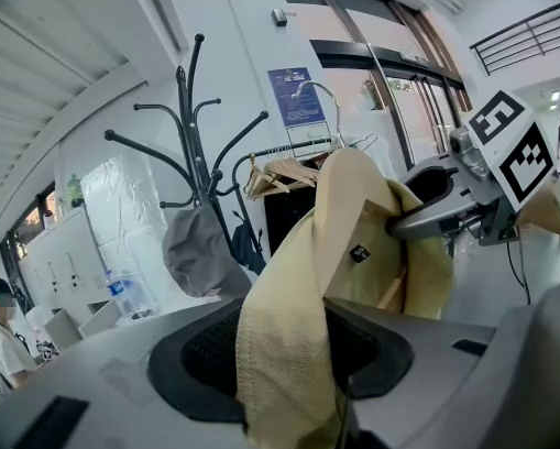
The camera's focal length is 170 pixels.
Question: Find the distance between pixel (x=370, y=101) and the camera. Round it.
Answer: 141 cm.

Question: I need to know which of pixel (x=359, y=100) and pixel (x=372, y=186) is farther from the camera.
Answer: Pixel (x=359, y=100), it's more distant.

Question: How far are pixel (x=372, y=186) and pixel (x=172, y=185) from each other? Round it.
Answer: Looks like 79 cm.

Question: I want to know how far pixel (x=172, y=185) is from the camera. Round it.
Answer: The camera is 66 cm from pixel (x=172, y=185).

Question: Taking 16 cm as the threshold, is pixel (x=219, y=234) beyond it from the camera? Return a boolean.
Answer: True

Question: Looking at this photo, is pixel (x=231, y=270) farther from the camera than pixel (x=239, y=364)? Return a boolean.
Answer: True

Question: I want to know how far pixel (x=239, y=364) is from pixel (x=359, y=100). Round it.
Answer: Estimated: 206 cm.

